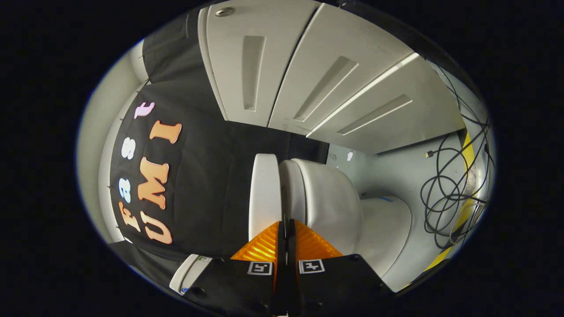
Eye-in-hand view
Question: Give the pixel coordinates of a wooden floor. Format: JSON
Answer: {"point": null}

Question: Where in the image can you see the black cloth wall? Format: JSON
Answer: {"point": [198, 176]}

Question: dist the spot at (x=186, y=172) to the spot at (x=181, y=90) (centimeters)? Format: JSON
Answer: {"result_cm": 74.6}

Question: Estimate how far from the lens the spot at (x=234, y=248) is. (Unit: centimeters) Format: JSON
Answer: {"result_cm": 86.1}

